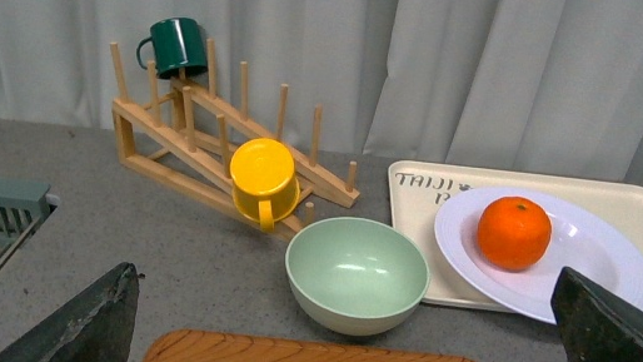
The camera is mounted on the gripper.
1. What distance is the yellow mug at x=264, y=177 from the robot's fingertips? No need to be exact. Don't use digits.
forty-one centimetres
